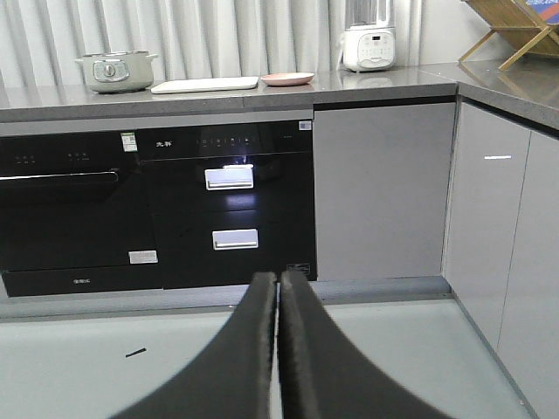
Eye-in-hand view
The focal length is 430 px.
range delta the point at [146, 44] minus the point at [18, 145] ... 0.47 m.
the point at [467, 304] camera range ... 1.43 m.
lens-to-point at [241, 260] distance ... 1.64 m.
